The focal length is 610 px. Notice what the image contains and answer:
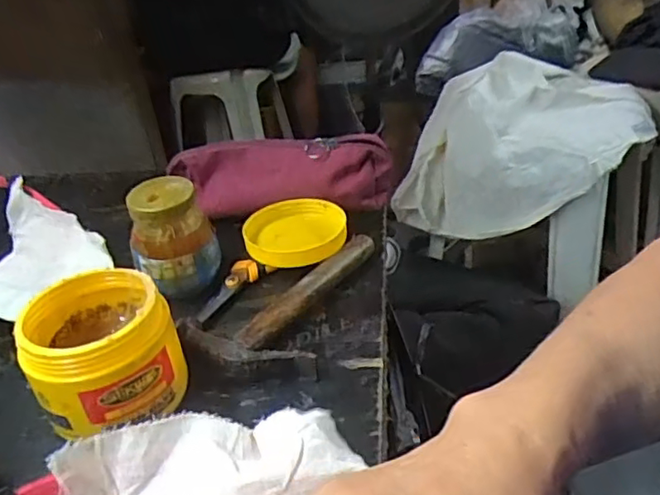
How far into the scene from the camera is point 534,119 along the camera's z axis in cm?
107.2

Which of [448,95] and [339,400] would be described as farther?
[448,95]

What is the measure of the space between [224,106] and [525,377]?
1.667m

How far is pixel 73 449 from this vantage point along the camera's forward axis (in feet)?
0.953

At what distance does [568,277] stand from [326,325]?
0.820 m

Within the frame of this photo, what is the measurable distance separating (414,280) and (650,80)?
0.627 m

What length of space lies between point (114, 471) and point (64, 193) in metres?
0.563

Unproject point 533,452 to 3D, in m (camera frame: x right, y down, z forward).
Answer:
(0.081, 0.082, 0.244)

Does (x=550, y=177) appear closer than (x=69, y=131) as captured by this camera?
Yes

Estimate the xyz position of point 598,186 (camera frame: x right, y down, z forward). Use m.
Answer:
(0.463, -0.105, 1.057)

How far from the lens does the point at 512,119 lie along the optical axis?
105.2cm

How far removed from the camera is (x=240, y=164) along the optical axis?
2.037ft

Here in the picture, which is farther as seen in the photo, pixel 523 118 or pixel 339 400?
pixel 523 118

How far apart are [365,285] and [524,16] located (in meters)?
1.303

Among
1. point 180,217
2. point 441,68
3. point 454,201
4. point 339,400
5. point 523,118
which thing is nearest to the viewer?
point 339,400

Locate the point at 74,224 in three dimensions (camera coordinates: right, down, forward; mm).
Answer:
(-230, -21, 552)

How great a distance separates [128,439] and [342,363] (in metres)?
0.184

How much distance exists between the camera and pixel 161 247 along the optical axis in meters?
0.501

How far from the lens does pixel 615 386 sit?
28.2 cm

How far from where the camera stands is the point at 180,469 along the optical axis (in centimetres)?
30.0

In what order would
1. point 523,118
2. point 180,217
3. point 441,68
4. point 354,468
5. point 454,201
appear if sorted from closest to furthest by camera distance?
point 354,468 → point 180,217 → point 523,118 → point 454,201 → point 441,68

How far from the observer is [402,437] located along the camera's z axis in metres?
0.877

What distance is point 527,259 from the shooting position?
5.389ft
